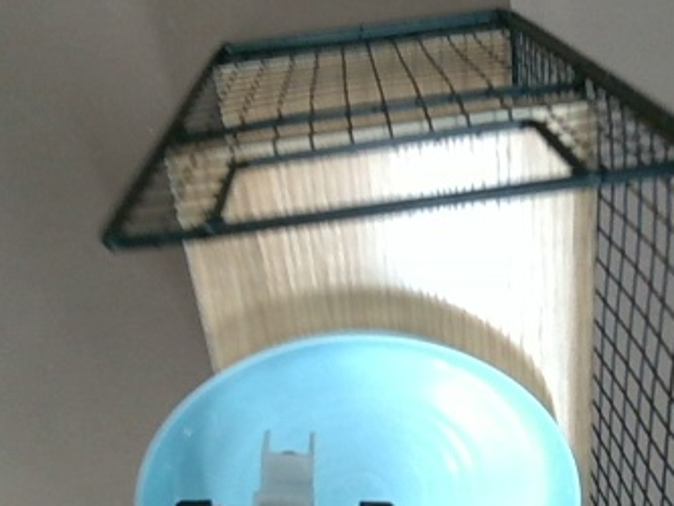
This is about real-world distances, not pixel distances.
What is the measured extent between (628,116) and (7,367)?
1.359ft

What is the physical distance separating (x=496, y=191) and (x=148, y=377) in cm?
36.4

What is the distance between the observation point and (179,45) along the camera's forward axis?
0.420 metres

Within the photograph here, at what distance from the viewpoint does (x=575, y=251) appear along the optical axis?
0.985 ft

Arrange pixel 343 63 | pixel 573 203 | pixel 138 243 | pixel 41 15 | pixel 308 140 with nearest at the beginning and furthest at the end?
1. pixel 138 243
2. pixel 308 140
3. pixel 573 203
4. pixel 343 63
5. pixel 41 15

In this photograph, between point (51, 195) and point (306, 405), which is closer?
point (306, 405)

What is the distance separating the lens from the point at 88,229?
461 millimetres

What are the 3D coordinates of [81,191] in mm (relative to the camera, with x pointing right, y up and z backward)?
(-147, 35, -452)

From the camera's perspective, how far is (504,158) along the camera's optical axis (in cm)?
23.7

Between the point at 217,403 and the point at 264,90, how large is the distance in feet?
0.462

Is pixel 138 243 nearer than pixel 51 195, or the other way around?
pixel 138 243

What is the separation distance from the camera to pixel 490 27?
0.411 meters

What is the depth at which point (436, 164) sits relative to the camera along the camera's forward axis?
240 millimetres

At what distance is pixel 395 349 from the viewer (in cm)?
29.1

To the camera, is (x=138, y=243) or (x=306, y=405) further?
(x=306, y=405)

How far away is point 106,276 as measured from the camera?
0.474m

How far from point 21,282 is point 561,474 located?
0.334 meters

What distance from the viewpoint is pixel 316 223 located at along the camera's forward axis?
0.642 feet

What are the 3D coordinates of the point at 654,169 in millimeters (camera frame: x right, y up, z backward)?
(77, 20, -192)

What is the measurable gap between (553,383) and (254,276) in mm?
130

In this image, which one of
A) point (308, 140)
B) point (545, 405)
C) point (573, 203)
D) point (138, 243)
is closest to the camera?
point (138, 243)

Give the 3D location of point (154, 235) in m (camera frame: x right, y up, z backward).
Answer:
(-0.046, 0.004, -0.198)

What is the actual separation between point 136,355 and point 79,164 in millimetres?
127
